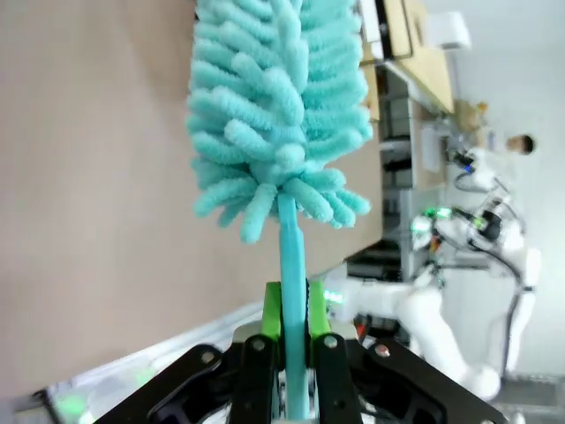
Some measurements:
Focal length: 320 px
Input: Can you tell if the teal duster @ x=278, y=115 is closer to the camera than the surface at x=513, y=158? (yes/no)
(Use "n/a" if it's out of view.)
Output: yes
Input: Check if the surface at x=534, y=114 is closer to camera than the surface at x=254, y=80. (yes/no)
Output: no
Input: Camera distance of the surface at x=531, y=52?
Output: approx. 2.28 meters
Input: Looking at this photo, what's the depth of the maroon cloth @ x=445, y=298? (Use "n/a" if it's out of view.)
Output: n/a
